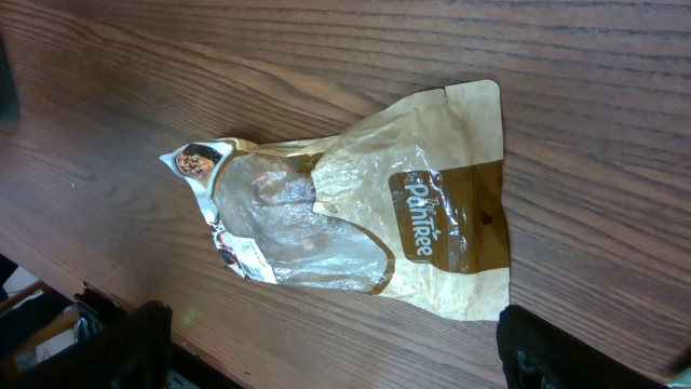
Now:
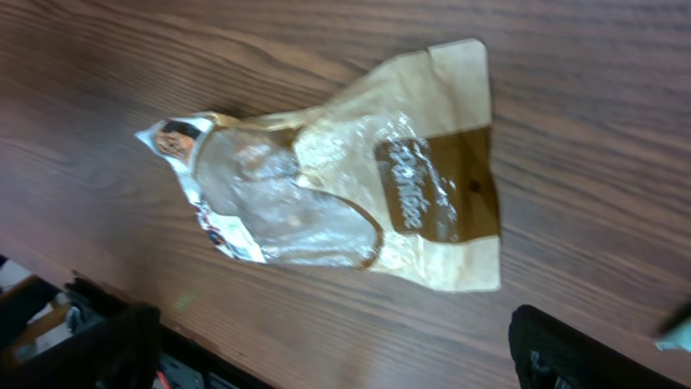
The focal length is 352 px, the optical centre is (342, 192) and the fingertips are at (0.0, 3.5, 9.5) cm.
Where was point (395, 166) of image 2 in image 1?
[410, 197]
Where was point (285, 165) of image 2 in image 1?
[302, 192]
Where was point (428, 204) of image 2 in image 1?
[439, 234]
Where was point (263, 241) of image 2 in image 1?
[276, 263]
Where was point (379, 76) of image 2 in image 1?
[396, 110]
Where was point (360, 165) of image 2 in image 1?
[375, 195]
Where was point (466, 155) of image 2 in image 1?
[479, 188]
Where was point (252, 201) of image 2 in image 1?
[267, 224]
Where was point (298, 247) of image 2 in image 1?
[310, 270]
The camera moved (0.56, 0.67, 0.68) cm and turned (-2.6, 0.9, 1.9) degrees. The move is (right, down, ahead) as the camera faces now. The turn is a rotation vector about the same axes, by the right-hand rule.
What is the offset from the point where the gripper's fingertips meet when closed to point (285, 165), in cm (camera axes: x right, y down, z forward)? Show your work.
Match in image 1: (302, 192)
Lens distortion: small
With the camera's turn undone = (302, 192) rotated by (2.6, -0.9, -1.9) degrees = (296, 177)
Shift in y = 177 - 165 = 12 px
Pixels from centre = 177 - 192 = -15 px
Depth = (focal length · move down - pixels from centre · move ahead) / shift = (352 · 0.67 - (-15) · 0.68) / 12 = (235.84 - (-10.2)) / 12 = 246.04 / 12 = 20.5 cm
Right of the camera = (x - centre x) · depth / focal length = (285 - 342) · 20.5 / 352 = -3.3 cm
Down from the camera = (y - centre y) · depth / focal length = (165 - 192) · 20.5 / 352 = -1.6 cm
From the fingertips = (right, down, depth) - fingertips = (-3.3, -1.6, 20.5) - (0.0, 3.5, 9.5) = (-3.3, -5.1, 11.0) cm
Would the fingertips close on that exact spot? no
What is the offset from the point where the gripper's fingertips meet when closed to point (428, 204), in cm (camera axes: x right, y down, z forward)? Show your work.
Match in image 1: (439, 234)
Lens distortion: small
With the camera's turn undone = (439, 234) rotated by (2.6, -0.9, -1.9) degrees = (434, 215)
Shift in y = 215 - 204 = 11 px
Pixels from centre = 215 - 192 = 23 px
Depth = (focal length · move down - pixels from centre · move ahead) / shift = (352 · 0.67 - 23 · 0.68) / 11 = (235.84 - 15.64) / 11 = 220.2 / 11 = 20.0 cm
Right of the camera = (x - centre x) · depth / focal length = (428 - 342) · 20.0 / 352 = 4.9 cm
Down from the camera = (y - centre y) · depth / focal length = (204 - 192) · 20.0 / 352 = 0.7 cm
From the fingertips = (right, down, depth) - fingertips = (4.9, 0.7, 20.0) - (0.0, 3.5, 9.5) = (4.9, -2.8, 10.5) cm
Would the fingertips close on that exact spot? no
